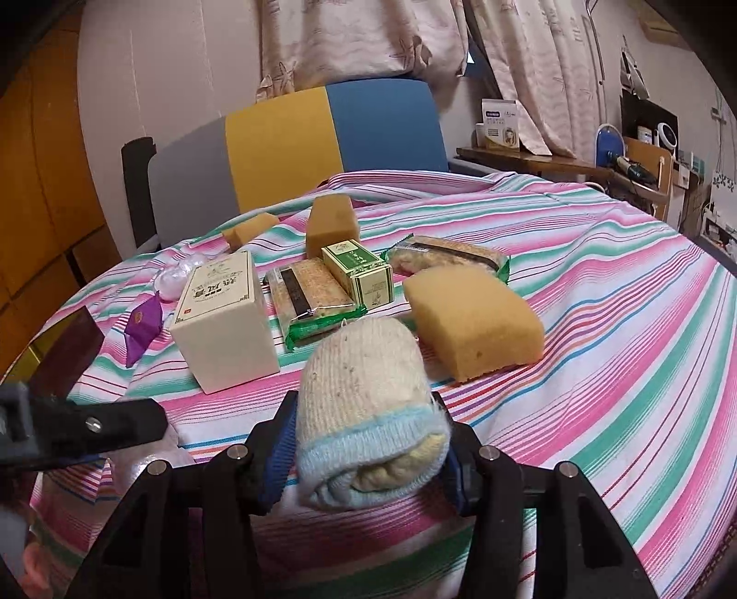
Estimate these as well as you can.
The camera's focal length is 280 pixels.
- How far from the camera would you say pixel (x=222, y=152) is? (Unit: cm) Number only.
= 76.5
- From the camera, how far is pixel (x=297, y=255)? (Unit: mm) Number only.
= 305
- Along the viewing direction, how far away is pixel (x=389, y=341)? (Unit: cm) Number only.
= 10.7
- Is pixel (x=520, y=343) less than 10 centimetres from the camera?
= no
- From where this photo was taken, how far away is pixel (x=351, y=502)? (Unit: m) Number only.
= 0.078
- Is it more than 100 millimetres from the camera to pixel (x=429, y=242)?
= yes
